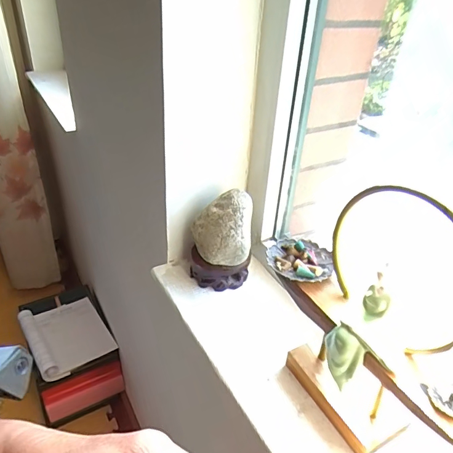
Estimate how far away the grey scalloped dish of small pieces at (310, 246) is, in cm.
48.9
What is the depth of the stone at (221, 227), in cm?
58.2
